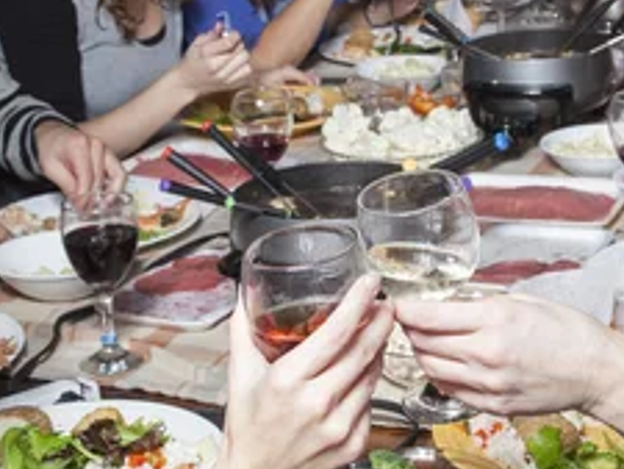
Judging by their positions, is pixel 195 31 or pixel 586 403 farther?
pixel 195 31

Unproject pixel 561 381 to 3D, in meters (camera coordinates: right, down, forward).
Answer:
(0.19, 0.11, 1.07)

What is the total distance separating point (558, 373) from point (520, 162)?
51.7 inches

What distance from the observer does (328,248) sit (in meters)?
1.09

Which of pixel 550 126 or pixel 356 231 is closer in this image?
pixel 356 231

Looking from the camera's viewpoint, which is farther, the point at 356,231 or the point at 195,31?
the point at 195,31

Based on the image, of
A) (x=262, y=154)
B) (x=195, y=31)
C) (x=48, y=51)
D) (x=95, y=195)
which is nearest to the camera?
(x=95, y=195)

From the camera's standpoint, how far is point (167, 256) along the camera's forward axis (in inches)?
78.6

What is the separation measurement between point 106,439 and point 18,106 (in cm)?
128

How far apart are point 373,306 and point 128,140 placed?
1615 mm

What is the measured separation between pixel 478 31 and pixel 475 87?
3.37 ft

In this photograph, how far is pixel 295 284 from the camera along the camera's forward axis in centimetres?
106

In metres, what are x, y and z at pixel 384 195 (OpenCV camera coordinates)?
(0.07, -0.04, 1.30)

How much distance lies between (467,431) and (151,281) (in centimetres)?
62

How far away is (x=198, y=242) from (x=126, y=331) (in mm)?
326

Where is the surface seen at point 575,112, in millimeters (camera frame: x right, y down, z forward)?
(435, -201, 2341)

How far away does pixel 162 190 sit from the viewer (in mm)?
2167

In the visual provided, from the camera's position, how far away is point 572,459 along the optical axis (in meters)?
1.32

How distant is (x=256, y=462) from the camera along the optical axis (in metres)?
1.05

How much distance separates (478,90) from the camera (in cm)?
231

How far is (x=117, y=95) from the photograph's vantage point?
9.96 feet

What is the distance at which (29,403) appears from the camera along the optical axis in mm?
1548

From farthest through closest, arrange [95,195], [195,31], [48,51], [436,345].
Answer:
[195,31] → [48,51] → [95,195] → [436,345]
